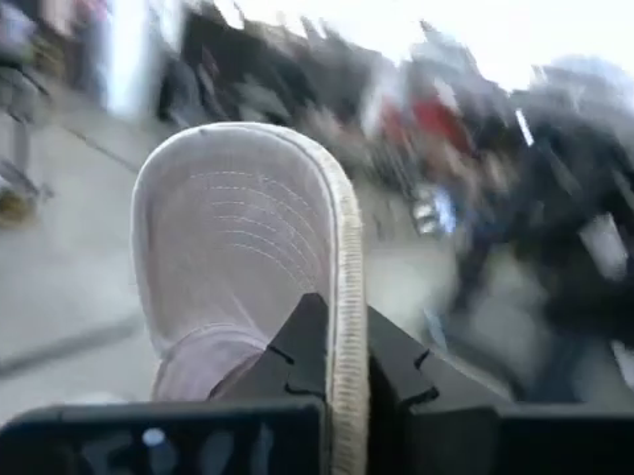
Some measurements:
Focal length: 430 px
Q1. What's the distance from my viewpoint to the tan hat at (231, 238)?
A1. 159 millimetres

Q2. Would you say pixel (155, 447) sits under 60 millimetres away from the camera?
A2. Yep

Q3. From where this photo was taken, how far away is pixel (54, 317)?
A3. 1971 millimetres

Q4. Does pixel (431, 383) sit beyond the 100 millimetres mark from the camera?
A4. Nope

